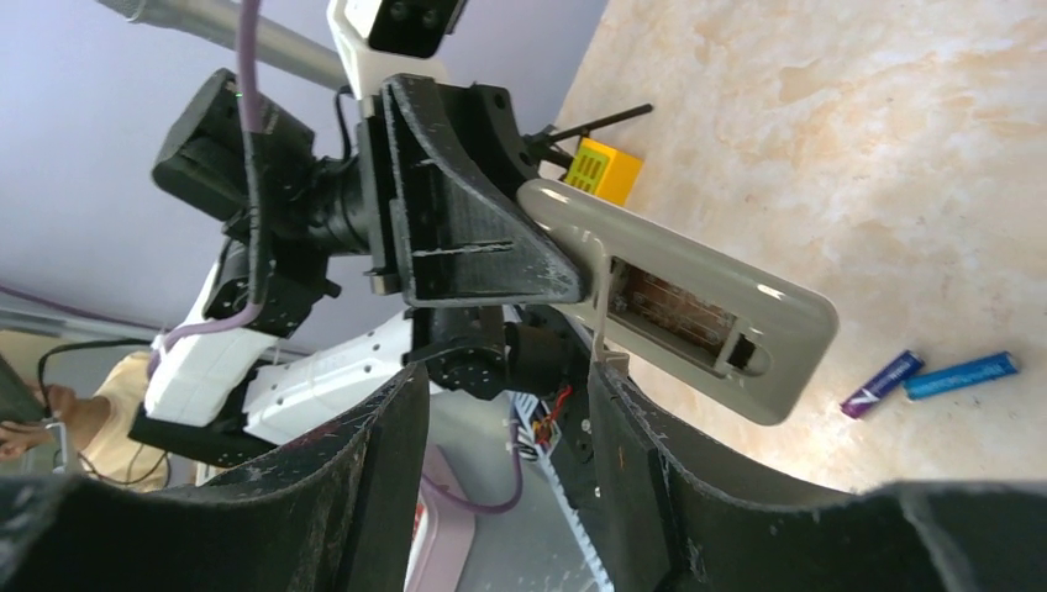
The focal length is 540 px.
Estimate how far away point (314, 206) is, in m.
0.293
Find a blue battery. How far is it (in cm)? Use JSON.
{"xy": [998, 364], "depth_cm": 22.3}
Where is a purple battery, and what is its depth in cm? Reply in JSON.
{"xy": [906, 364], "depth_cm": 25.4}
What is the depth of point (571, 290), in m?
0.204
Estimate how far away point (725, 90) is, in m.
0.411
